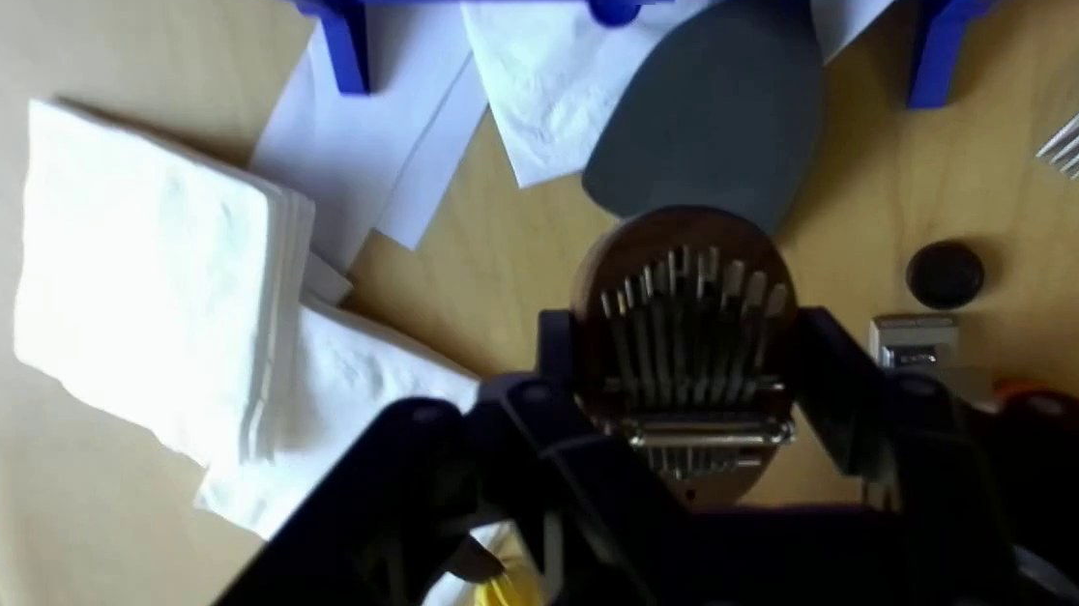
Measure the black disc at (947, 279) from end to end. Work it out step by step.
Real size ≈ 3.2 cm
Edges: (930, 244), (961, 306)
Apparent size = √((961 - 930)² + (306 - 244)²) = 69 px
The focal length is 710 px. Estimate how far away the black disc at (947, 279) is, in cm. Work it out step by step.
Distance = focal length × real size / apparent size = 710 × 3.2 / 69 = 32.9 cm
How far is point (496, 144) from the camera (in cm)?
34.6
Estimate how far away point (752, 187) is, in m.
0.314
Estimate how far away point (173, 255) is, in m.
0.371
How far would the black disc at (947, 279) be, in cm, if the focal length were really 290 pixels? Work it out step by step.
Distance = focal length × real size / apparent size = 290 × 3.2 / 69 = 13.4 cm
